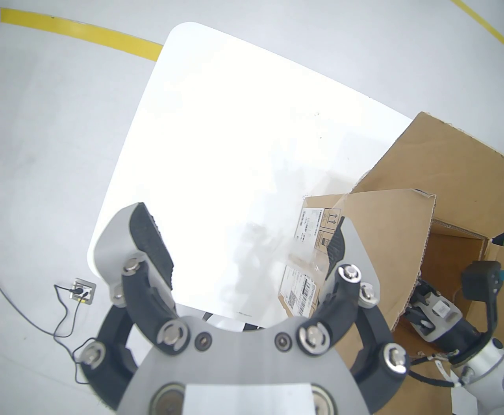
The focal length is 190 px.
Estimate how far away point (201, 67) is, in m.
0.397
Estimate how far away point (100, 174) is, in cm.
95.7
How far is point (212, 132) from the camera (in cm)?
40.4
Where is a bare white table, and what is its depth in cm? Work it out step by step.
Location: (221, 138)
Edges: (191, 306), (295, 63)
Size in pixels = sqrt((295 - 191)**2 + (306 - 63)**2) = 264 px
True size ~ 59.5 cm
Distance = focal length * true size / size in pixels = 190 * 59.5 / 264 = 42.8 cm
